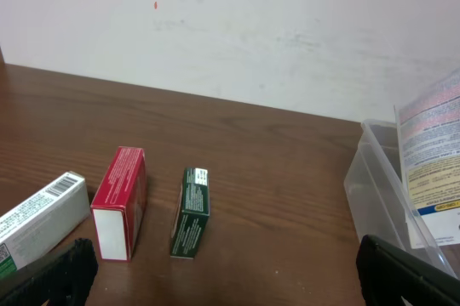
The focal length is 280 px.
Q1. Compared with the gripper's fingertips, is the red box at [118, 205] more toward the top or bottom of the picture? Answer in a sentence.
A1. The red box at [118, 205] is nearer the top of the picture than the gripper's fingertips.

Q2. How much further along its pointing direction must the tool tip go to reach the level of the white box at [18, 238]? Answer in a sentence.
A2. The forward offset of the white box at [18, 238] from the gripper's fingertips along the gripper's pointing direction is 9.4 centimeters.

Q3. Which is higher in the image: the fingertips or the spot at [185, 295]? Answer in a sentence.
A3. The fingertips are higher in the image.

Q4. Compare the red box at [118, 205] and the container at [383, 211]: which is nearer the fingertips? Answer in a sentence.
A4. Measured against the red box at [118, 205] and the container at [383, 211], the gripper tips sit closer to the red box.

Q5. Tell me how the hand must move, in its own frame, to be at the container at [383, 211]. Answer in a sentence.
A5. The gripper should go 16.8 centimeters right, 10.4 centimeters down and 15.7 centimeters forward.

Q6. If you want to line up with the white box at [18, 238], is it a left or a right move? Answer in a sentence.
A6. Compared with the jaws, the white box at [18, 238] is off to the left.

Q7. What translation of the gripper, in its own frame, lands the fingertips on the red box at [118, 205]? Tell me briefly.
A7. Move 8.1 centimeters left, 6.3 centimeters down and 11.1 centimeters forward.

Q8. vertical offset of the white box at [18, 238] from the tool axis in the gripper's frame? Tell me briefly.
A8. You'd move 8.4 centimeters down.

